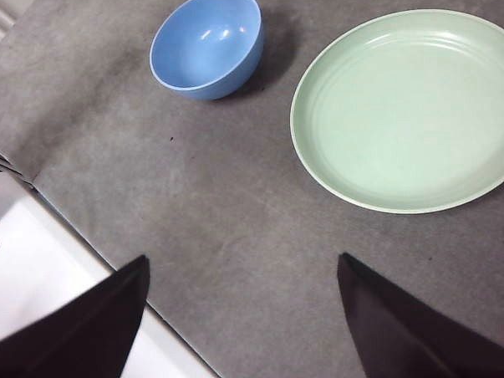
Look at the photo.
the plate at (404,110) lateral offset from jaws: 14.7 cm to the right
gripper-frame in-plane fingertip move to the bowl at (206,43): 4.5 cm to the left, then 5.7 cm up
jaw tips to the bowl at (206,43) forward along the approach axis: 39.1 cm
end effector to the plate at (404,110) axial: 24.0 cm
